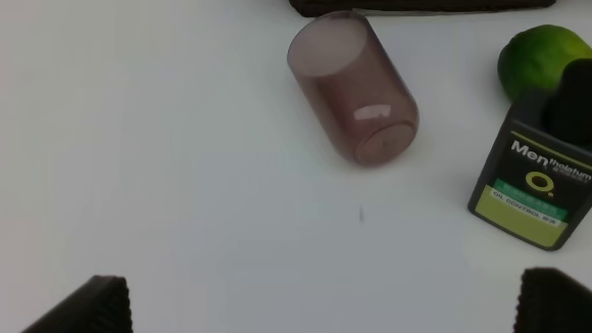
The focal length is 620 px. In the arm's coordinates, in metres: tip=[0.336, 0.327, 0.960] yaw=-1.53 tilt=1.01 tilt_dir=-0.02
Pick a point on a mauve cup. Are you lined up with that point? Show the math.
Mauve cup: pixel (353, 101)
Where the gripper would land if lowered vertically: below the picture
Error right in the picture ~ 0.048 m
Error up in the picture ~ 0.205 m
Picture right, in the arm's axes = (cos(yaw), sin(yaw)) = (cos(-1.53), sin(-1.53)) = (0.041, -0.999)
Picture up, in the arm's axes = (-sin(yaw), cos(yaw)) = (0.999, 0.041)
Move = error right * picture right + error up * picture up = 0.048 * (0.041, -0.999) + 0.205 * (0.999, 0.041) = (0.207, -0.040) m
Goal = tip + move = (0.336, 0.327) + (0.207, -0.040) = (0.543, 0.287) m
Distance to move = sqrt(0.207**2 + (-0.040)**2) = 0.211 m
Lined up (within 0.02 m)? 0.211 >= 0.02, so no
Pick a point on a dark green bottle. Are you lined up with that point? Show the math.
Dark green bottle: pixel (552, 167)
Where the gripper would land if lowered vertically: below the picture
Error right in the picture ~ 0.147 m
Error up in the picture ~ 0.134 m
Picture right, in the arm's axes = (cos(yaw), sin(yaw)) = (cos(-1.53), sin(-1.53)) = (0.041, -0.999)
Picture up, in the arm's axes = (-sin(yaw), cos(yaw)) = (0.999, 0.041)
Move = error right * picture right + error up * picture up = 0.147 * (0.041, -0.999) + 0.134 * (0.999, 0.041) = (0.140, -0.141) m
Goal = tip + move = (0.336, 0.327) + (0.140, -0.141) = (0.476, 0.186) m
Distance to move = sqrt(0.140**2 + (-0.141)**2) = 0.199 m
Lined up (within 0.02 m)? 0.199 >= 0.02, so no
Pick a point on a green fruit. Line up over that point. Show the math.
Green fruit: pixel (541, 60)
Where the gripper would land if lowered vertically: below the picture
Error right in the picture ~ 0.184 m
Error up in the picture ~ 0.249 m
Picture right, in the arm's axes = (cos(yaw), sin(yaw)) = (cos(-1.53), sin(-1.53)) = (0.041, -0.999)
Picture up, in the arm's axes = (-sin(yaw), cos(yaw)) = (0.999, 0.041)
Move = error right * picture right + error up * picture up = 0.184 * (0.041, -0.999) + 0.249 * (0.999, 0.041) = (0.256, -0.174) m
Goal = tip + move = (0.336, 0.327) + (0.256, -0.174) = (0.592, 0.153) m
Distance to move = sqrt(0.256**2 + (-0.174)**2) = 0.310 m
Lined up before moving (within 0.02 m)? 0.310 >= 0.02, so no
